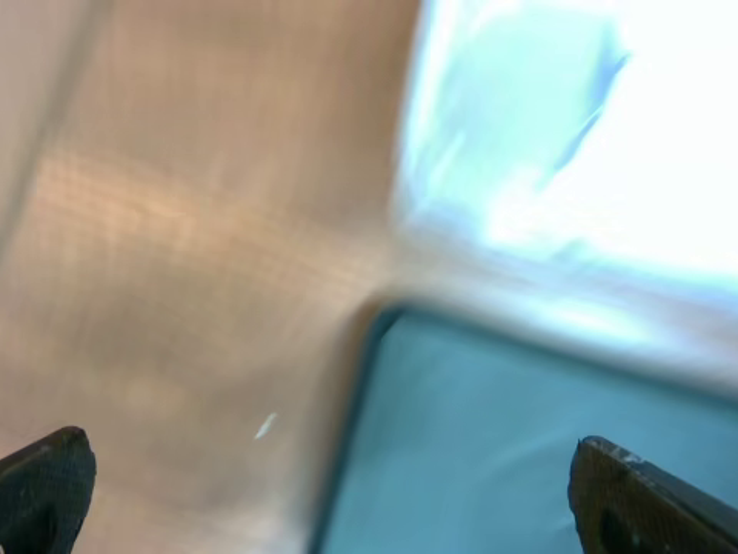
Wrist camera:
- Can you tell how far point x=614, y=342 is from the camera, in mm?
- 287 millimetres.
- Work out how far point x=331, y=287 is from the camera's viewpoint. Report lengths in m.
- 0.295 metres.
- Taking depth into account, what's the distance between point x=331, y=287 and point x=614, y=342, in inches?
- 6.4 inches.
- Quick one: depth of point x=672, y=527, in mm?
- 71 millimetres.
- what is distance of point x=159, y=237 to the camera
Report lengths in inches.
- 11.8 inches.
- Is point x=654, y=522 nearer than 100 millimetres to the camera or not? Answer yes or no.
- Yes.
